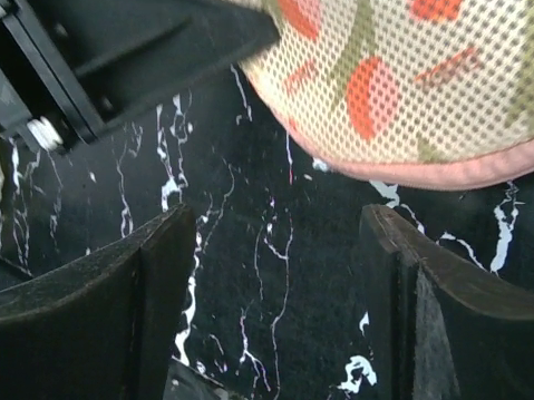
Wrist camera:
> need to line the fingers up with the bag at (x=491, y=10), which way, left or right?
right
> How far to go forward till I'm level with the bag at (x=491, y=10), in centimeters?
roughly 3.2 cm
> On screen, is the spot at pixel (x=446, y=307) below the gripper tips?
yes
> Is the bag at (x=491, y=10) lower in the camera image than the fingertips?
no
